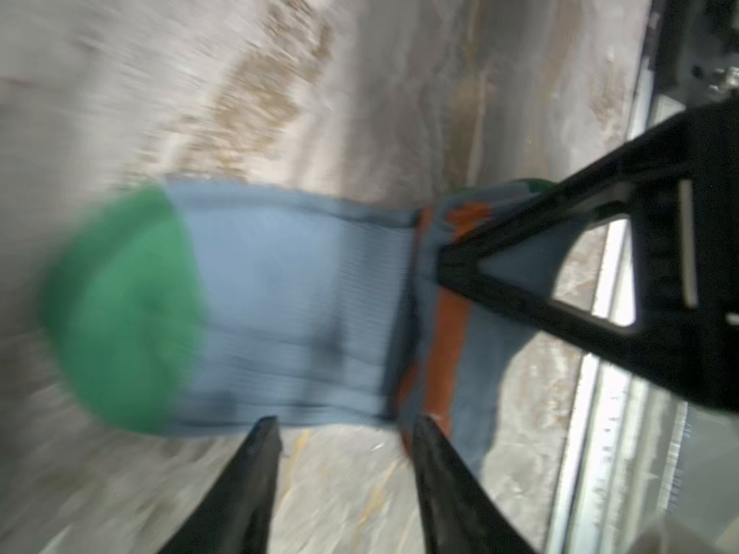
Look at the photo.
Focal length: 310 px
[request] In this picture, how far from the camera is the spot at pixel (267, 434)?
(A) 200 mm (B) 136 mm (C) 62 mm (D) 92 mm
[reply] (D)
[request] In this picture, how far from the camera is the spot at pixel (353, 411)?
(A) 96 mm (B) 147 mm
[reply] (B)
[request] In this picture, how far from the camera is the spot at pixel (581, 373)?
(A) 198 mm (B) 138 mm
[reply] (A)
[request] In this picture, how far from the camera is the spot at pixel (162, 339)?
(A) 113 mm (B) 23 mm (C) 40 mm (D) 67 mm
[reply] (A)
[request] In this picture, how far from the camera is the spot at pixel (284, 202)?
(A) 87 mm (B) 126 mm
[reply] (B)
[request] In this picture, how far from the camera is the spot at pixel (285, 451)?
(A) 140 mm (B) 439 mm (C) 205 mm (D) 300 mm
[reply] (A)
